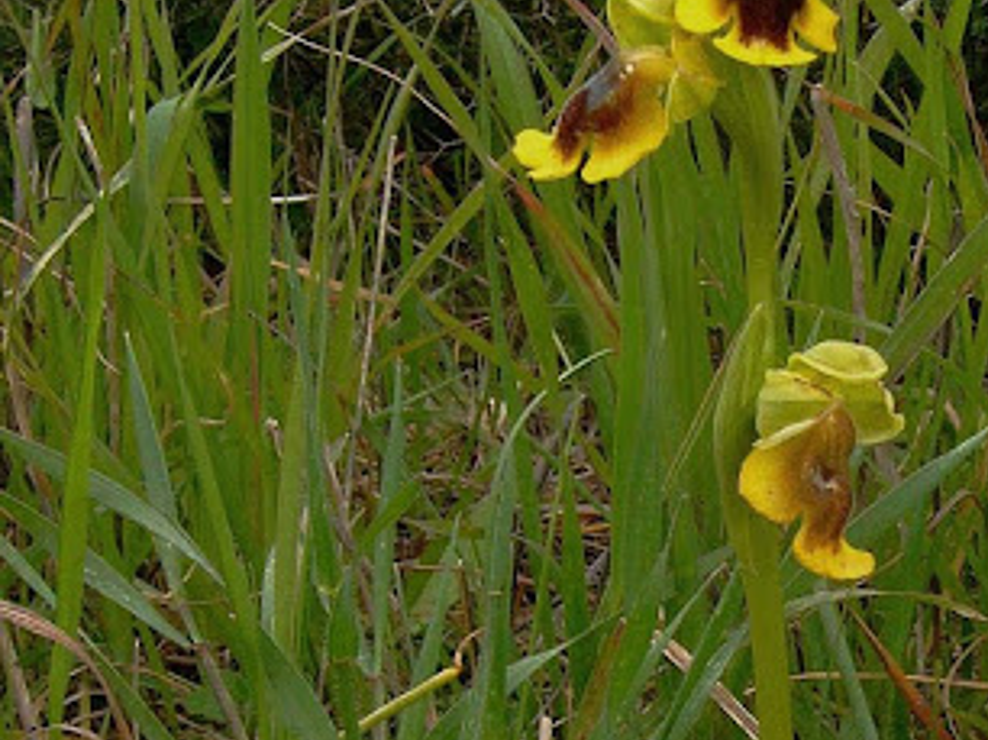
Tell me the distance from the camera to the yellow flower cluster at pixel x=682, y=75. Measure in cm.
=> About 37.5 cm.
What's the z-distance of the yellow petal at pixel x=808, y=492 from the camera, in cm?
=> About 36.4 cm.
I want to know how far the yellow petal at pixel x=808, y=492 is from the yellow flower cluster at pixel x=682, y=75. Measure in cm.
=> About 5.2 cm.
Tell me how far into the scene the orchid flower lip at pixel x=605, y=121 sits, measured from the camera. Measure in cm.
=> About 38.4 cm.
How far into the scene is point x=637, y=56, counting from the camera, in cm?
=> About 38.2 cm.
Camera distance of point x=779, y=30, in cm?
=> About 36.8 cm.
